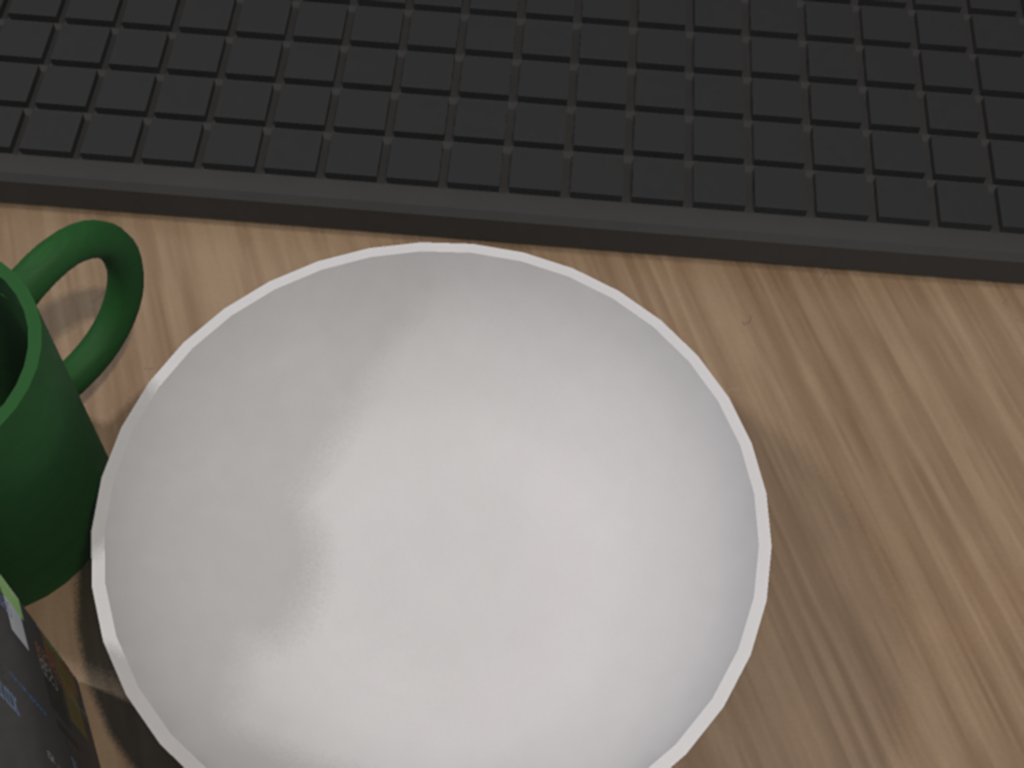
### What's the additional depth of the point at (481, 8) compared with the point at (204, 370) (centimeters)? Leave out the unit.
10

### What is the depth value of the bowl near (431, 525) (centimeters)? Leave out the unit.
37

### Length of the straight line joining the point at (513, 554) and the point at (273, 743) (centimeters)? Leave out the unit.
8

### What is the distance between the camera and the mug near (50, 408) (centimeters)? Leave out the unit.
32

